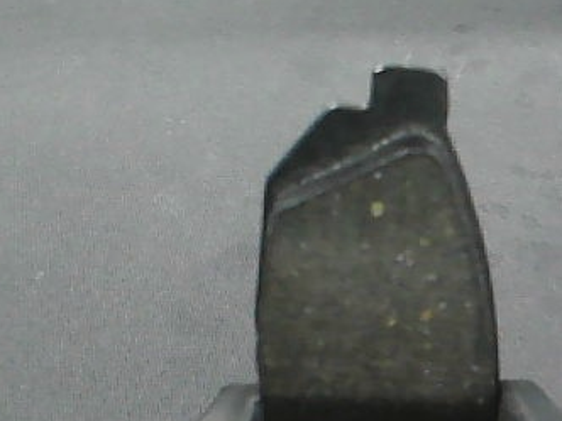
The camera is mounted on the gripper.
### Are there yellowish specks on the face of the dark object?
Yes, there are several.

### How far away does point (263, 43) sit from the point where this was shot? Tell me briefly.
About 0.620 m from the camera.

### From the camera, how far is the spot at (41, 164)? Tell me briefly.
Depth: 0.527 m.

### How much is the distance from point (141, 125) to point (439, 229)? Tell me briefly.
roughly 0.451 m

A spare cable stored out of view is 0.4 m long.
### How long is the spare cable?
The spare cable is 0.4 m long.

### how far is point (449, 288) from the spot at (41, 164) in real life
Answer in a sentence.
My estimate is 0.444 m.

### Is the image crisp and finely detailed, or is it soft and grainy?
The image is soft and grainy.

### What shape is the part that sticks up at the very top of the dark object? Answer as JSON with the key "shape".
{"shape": "roughly rectangular tab"}

